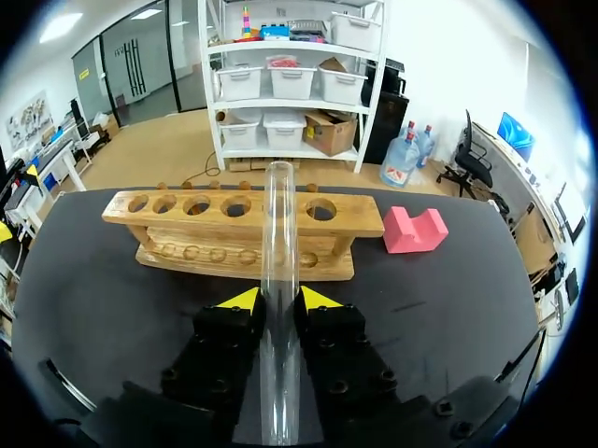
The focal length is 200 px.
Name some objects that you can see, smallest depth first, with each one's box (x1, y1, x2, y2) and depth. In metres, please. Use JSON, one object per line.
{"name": "pink foam block", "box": [383, 206, 448, 254], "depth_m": 0.185}
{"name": "wooden test tube rack", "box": [102, 189, 383, 281], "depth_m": 0.195}
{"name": "white plastic bin", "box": [217, 67, 263, 101], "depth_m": 1.024}
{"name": "white plastic bin", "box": [269, 67, 316, 100], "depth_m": 1.025}
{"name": "white plastic bin", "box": [319, 67, 366, 105], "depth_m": 1.028}
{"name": "white metal shelf", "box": [213, 86, 370, 114], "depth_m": 1.121}
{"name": "large plastic water bottle", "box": [380, 131, 420, 188], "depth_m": 1.250}
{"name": "cardboard box", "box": [303, 110, 357, 156], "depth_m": 1.261}
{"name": "white plastic bin", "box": [220, 108, 262, 149], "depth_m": 1.281}
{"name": "white plastic bin", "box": [263, 110, 306, 150], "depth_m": 1.284}
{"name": "white metal shelf", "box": [222, 130, 358, 161], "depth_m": 1.428}
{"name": "large plastic water bottle", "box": [417, 125, 435, 168], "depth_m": 1.468}

